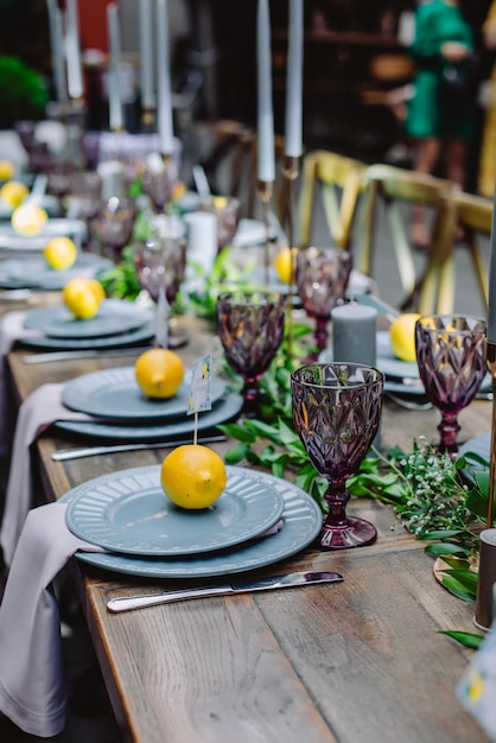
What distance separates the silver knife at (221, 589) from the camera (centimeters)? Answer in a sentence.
The depth of the silver knife at (221, 589) is 143.9 centimeters.
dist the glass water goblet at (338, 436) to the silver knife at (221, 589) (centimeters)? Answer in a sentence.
The real-world distance between the glass water goblet at (338, 436) and the silver knife at (221, 589) is approximately 19.1 centimeters.
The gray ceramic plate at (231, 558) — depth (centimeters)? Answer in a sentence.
The range from the camera to the gray ceramic plate at (231, 558) is 147.6 centimeters.
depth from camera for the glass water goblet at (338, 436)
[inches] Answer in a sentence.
The z-distance from the camera to the glass water goblet at (338, 436) is 59.2 inches.
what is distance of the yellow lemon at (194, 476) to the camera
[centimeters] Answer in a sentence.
The yellow lemon at (194, 476) appears at a camera distance of 154.6 centimeters.
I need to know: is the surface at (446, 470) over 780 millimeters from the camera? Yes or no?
yes
